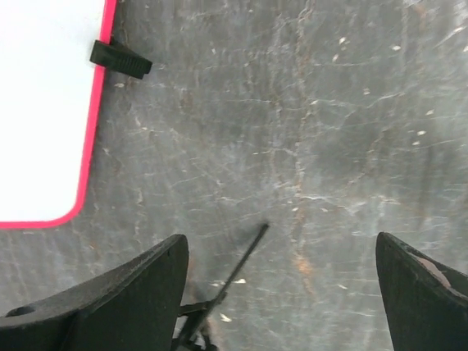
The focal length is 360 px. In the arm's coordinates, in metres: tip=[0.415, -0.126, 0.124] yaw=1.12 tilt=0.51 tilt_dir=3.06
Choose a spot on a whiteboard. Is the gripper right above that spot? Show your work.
Whiteboard: pixel (17, 78)
Going straight down, the gripper lands at: (312, 161)
Offset right in the picture ≈ -0.163 m
Offset up in the picture ≈ 0.059 m
Picture right, in the arm's axes = (cos(yaw), sin(yaw)) = (cos(1.12), sin(1.12)) = (0.436, 0.900)
Picture up, in the arm's axes = (-sin(yaw), cos(yaw)) = (-0.900, 0.436)
Move = offset right * picture right + offset up * picture up = -0.163 * (0.436, 0.900) + 0.059 * (-0.900, 0.436) = (-0.124, -0.121) m
Goal = tip + move = (0.415, -0.126) + (-0.124, -0.121) = (0.291, -0.247) m
Distance to move = sqrt((-0.124)^2 + (-0.121)^2) = 0.173 m
Lined up (within 0.02 m)? 0.173 >= 0.02, so no
